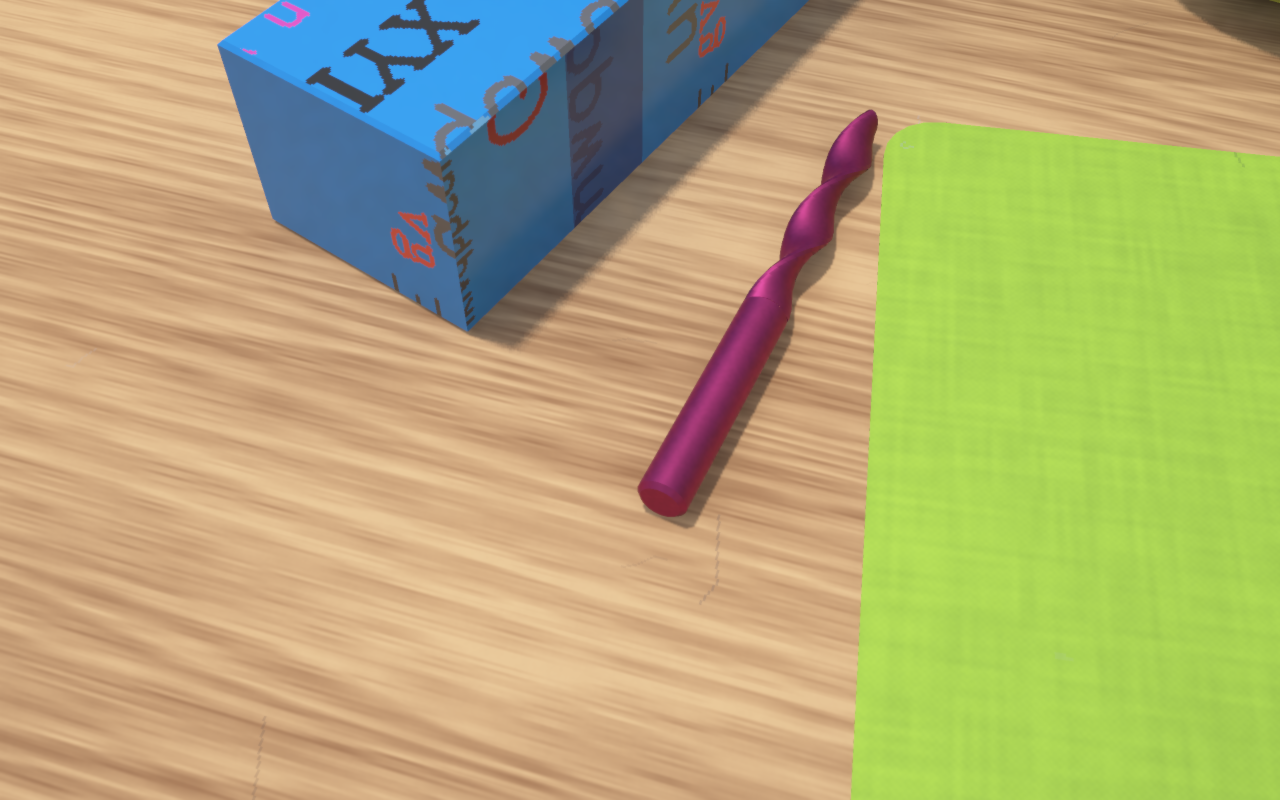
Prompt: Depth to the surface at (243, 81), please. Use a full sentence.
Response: The z-distance from the camera to the surface at (243, 81) is 0.208 meters.

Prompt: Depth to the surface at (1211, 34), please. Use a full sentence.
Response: The z-distance from the camera to the surface at (1211, 34) is 0.272 meters.

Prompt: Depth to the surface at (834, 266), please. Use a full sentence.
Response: The z-distance from the camera to the surface at (834, 266) is 0.231 meters.

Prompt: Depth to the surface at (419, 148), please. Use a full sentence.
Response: The z-distance from the camera to the surface at (419, 148) is 0.190 meters.

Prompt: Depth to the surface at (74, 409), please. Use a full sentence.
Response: The z-distance from the camera to the surface at (74, 409) is 0.211 meters.

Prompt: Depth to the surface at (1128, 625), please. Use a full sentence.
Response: The z-distance from the camera to the surface at (1128, 625) is 0.188 meters.

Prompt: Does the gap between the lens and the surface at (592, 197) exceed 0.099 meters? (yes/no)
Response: Yes

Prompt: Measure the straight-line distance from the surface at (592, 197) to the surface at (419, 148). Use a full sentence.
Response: In the real scene, the surface at (592, 197) and the surface at (419, 148) are separated by 0.052 meters, point to point.

